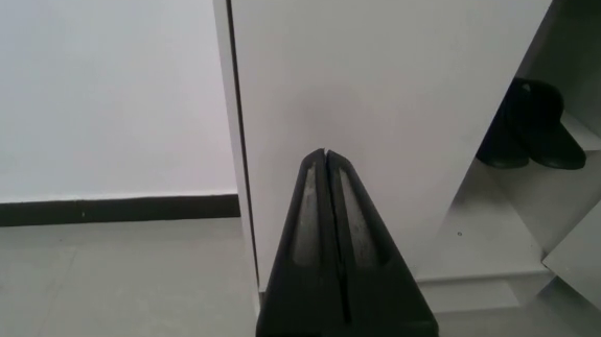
Pixel (126, 35) lies at roughly 0.491 meters from the camera.
The black slippers at pixel (534, 130) lie at roughly 0.436 meters from the camera.
Pixel (321, 79) lies at roughly 0.262 meters from the camera.
The dark skirting strip at pixel (101, 210) lies at roughly 0.702 meters from the camera.
Pixel (542, 304) lies at roughly 0.636 meters from the camera.
Pixel (207, 56) lies at roughly 0.519 meters from the camera.
The distance from the camera to pixel (30, 133) comes out to 0.582 meters.
